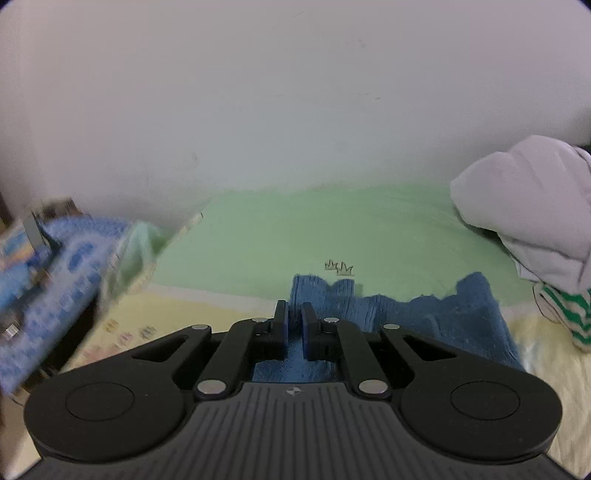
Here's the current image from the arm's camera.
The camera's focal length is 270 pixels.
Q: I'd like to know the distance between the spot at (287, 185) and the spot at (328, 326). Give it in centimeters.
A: Around 35.4 cm, point to point.
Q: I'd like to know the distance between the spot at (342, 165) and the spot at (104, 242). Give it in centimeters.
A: Around 44.9 cm, point to point.
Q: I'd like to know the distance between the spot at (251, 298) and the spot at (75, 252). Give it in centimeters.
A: Around 43.9 cm, point to point.
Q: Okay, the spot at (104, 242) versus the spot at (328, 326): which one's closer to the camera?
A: the spot at (328, 326)
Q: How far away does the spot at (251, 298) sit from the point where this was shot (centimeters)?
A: Somewhere near 26.1 cm.
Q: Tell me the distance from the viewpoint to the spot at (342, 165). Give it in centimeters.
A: Close to 38.3 cm.
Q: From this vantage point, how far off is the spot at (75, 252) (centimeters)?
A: Looks like 42.6 cm.
